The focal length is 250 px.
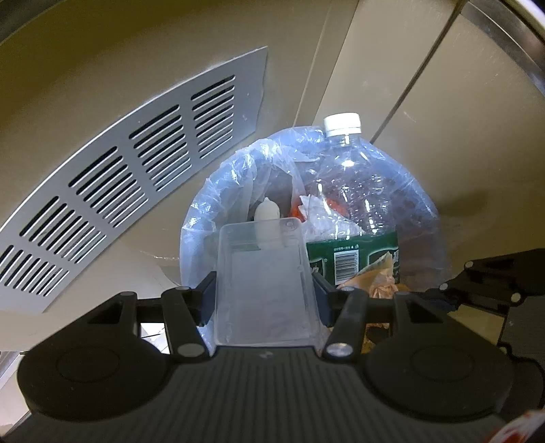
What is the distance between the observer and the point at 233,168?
0.621ft

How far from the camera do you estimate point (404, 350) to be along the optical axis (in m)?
0.054

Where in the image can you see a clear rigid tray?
[262, 283]

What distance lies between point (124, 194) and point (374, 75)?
204 millimetres

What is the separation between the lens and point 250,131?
7.17 inches

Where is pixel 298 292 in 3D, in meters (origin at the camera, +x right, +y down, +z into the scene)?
(0.016, 0.039, 0.125)

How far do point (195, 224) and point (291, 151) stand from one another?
0.313 ft

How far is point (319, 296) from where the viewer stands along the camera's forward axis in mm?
114

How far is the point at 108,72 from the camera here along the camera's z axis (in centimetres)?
6.8

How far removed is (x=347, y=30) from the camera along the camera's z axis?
158 millimetres

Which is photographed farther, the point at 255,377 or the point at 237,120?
the point at 237,120

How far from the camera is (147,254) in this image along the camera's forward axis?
0.639 feet

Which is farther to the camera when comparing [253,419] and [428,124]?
[428,124]

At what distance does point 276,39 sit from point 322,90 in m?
0.112

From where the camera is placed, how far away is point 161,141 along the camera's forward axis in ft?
0.394

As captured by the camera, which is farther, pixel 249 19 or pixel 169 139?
pixel 169 139

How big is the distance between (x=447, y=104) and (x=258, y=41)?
0.143m

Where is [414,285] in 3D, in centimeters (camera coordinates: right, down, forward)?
(14.6, 6.9, 21.4)
